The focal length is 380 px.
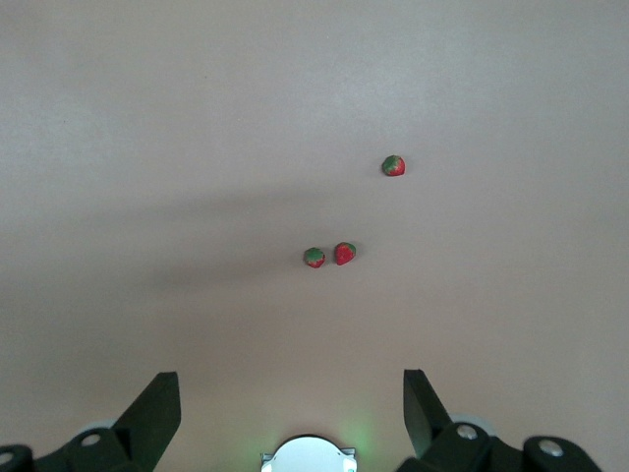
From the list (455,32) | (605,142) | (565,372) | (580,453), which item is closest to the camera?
(580,453)

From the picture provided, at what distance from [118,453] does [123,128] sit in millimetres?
607

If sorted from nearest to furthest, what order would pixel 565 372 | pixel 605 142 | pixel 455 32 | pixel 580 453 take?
pixel 580 453, pixel 455 32, pixel 605 142, pixel 565 372

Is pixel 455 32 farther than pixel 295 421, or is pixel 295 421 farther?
pixel 295 421

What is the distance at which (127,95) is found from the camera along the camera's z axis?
586 millimetres

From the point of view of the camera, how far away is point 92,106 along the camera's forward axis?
0.591 meters

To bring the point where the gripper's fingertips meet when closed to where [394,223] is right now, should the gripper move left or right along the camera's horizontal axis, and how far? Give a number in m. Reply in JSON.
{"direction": "right", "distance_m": 0.140}

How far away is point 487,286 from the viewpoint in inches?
25.99

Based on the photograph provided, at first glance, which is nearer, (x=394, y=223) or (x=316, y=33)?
(x=316, y=33)

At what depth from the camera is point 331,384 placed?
0.715 m

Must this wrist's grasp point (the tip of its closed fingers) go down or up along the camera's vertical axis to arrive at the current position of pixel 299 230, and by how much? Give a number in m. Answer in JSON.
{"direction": "up", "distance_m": 0.071}

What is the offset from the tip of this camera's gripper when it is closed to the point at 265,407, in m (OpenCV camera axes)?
(-0.088, 0.267, 0.565)

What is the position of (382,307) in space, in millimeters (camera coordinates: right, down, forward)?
(116, 123, 673)

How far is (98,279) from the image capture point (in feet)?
2.193

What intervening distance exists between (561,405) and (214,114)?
2.690 feet

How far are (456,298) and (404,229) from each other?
15.9cm

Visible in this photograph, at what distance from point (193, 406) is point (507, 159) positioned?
716 mm

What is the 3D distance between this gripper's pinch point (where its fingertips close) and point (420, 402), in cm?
6.1

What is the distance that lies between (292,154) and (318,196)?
7.9 centimetres

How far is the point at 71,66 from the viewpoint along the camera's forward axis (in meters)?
0.576

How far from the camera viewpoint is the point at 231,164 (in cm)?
61.2

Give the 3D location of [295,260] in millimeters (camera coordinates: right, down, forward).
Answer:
(-37, 39, 652)

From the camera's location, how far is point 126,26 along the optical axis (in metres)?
0.561

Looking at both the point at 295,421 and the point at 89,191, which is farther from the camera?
the point at 295,421

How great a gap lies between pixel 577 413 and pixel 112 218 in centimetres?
92.7

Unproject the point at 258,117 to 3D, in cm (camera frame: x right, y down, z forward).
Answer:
(-9.1, -18.7, 59.2)

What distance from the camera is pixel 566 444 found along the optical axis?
9.4cm
